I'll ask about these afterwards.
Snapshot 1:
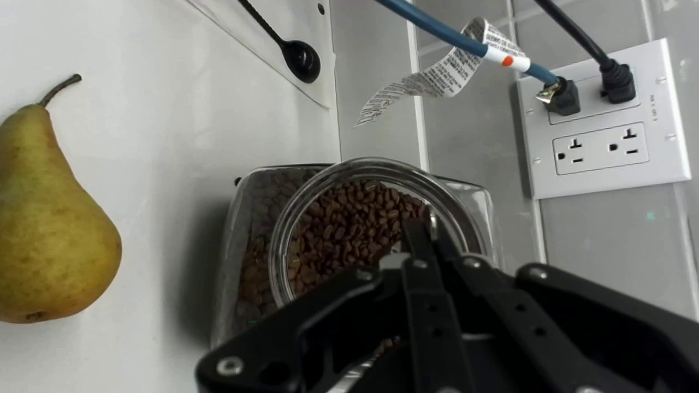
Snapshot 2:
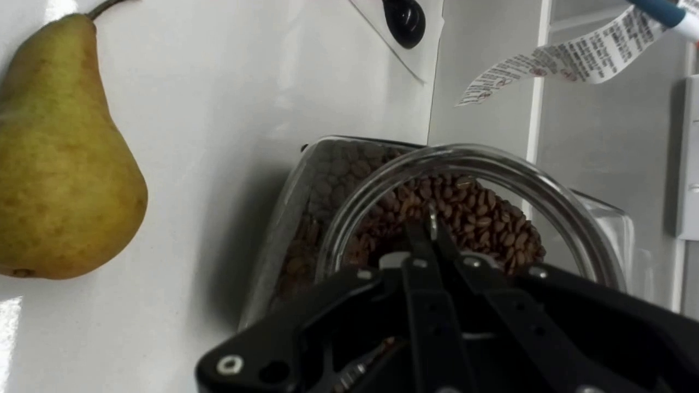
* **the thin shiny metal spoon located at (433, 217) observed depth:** 16.4 cm
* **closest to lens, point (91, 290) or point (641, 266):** Point (91, 290)
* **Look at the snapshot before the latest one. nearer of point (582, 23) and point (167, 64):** Point (167, 64)
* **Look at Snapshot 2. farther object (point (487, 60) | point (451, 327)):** Point (487, 60)
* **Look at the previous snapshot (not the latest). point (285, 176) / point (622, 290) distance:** 28.7 cm
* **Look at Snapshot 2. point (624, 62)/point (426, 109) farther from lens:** Point (426, 109)
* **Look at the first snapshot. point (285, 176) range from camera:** 26.1 cm
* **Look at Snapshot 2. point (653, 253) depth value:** 28.2 cm
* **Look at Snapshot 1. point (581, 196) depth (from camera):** 34.8 cm
